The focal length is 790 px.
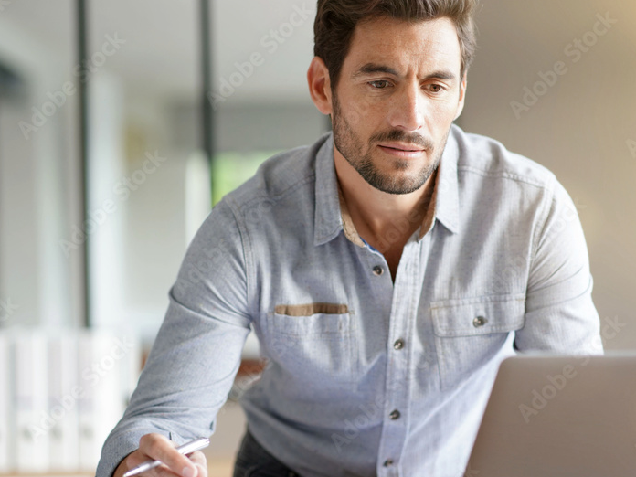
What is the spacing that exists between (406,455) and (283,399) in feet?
0.85

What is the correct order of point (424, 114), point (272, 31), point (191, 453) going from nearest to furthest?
1. point (191, 453)
2. point (424, 114)
3. point (272, 31)

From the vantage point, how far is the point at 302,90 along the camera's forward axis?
287cm

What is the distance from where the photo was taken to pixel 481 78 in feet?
7.93

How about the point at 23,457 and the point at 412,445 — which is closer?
the point at 412,445

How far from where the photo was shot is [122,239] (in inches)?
114

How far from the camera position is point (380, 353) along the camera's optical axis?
144cm

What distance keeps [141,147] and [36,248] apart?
1.75ft

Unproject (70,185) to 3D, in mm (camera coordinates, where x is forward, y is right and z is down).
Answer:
(2918, -910, -193)

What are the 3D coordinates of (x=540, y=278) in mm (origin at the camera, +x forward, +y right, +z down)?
(1428, 399, 71)

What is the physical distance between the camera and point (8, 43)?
2.91 metres

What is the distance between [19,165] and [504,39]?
1.77 meters

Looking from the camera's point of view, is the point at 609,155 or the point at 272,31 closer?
the point at 609,155

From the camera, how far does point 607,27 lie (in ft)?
7.94

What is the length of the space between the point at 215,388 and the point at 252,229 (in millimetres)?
299

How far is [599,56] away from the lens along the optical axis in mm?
2421

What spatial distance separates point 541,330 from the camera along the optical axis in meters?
1.40

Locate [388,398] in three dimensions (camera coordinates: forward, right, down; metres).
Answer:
(1.45, 0.13, 0.29)

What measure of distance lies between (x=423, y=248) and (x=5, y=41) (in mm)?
2093

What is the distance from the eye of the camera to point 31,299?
291 centimetres

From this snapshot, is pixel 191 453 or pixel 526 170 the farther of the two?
pixel 526 170

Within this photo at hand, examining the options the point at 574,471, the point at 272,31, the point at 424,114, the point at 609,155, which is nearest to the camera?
the point at 574,471

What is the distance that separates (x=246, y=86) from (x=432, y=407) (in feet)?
5.55
